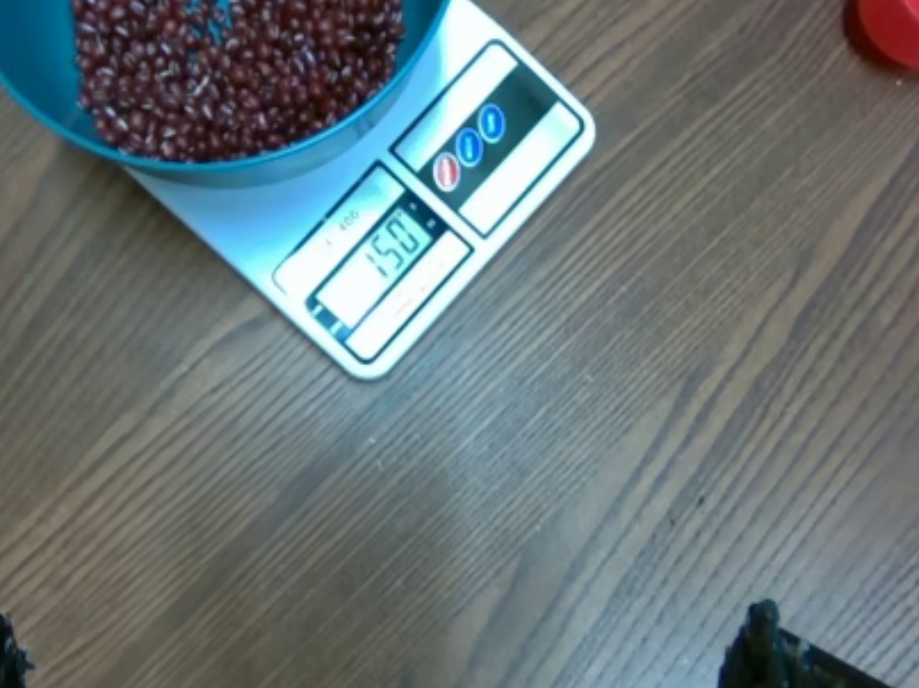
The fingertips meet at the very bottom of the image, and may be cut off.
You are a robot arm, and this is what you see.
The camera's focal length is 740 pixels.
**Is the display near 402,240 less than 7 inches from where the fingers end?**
No

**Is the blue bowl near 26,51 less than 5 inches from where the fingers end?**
No

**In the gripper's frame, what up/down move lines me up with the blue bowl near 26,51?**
2.6 inches up

